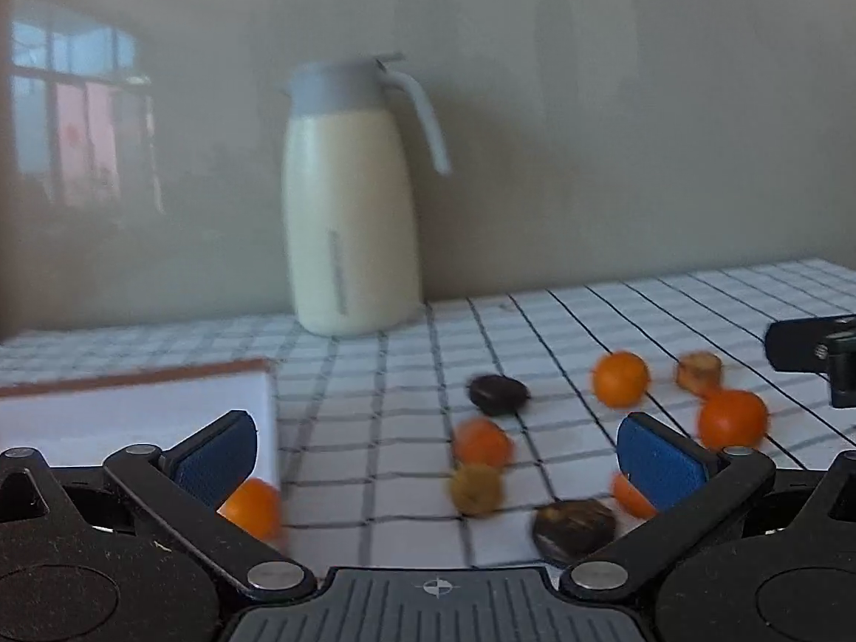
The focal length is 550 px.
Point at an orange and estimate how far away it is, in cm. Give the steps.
Position in the image: (621, 378)
Edges: (620, 351), (620, 408)
Apparent size = 408 - 351 = 57 px
Real size ~ 3.7 cm
Distance from the camera = focal length * real size / apparent size = 550 * 3.7 / 57 = 35.7 cm
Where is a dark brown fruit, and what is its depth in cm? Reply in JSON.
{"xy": [568, 531], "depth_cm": 20.8}
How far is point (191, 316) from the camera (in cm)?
63.8
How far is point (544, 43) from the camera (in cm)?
59.8
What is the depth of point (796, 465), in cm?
24.6
